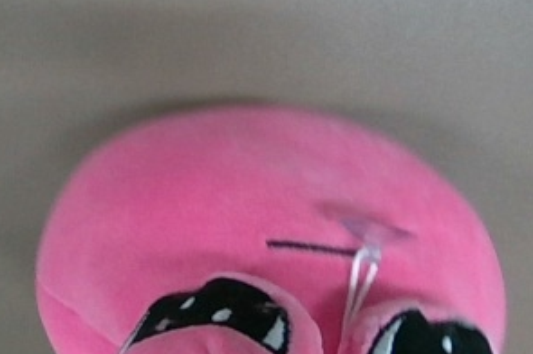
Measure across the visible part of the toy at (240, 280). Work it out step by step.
True size ≈ 22.0 cm
Opposite edges: (41, 240), (504, 334)
Size in the image = √((504 - 41)² + (334 - 240)²) = 472 px
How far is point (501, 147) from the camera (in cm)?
34.1
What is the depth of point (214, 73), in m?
0.334
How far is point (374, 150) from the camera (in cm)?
31.3
